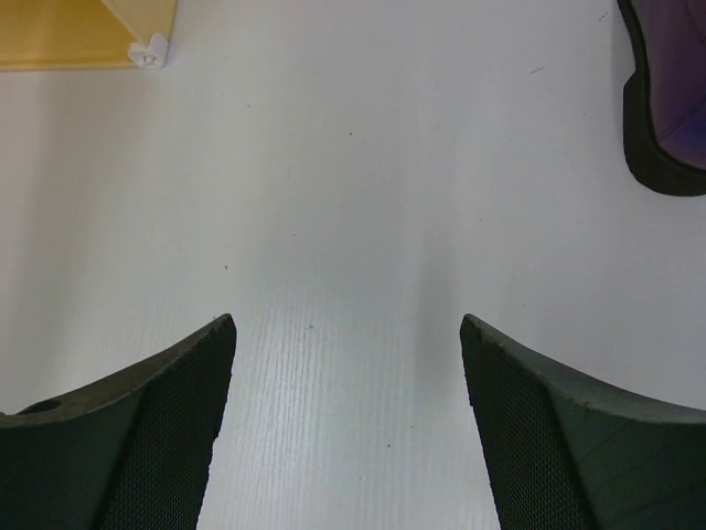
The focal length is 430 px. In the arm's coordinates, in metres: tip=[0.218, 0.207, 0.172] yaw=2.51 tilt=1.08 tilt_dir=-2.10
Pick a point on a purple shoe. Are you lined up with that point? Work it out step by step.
Purple shoe: pixel (665, 91)
Spot straight below the gripper: (391, 341)
Error right in the image: about 0.172 m
Error up in the image: about 0.142 m
Image right, in the arm's axes = (cos(yaw), sin(yaw)) = (cos(2.51), sin(2.51)) = (-0.807, 0.590)
Image up, in the arm's axes = (-sin(yaw), cos(yaw)) = (-0.590, -0.807)
Move = error right * image right + error up * image up = 0.172 * (-0.807, 0.590) + 0.142 * (-0.590, -0.807) = (-0.223, -0.013) m
Goal = tip + move = (0.218, 0.207) + (-0.223, -0.013) = (-0.005, 0.194) m
Distance to move = sqrt((-0.223)^2 + (-0.013)^2) = 0.223 m
Lined up (within 0.02 m)? 0.223 >= 0.02, so no
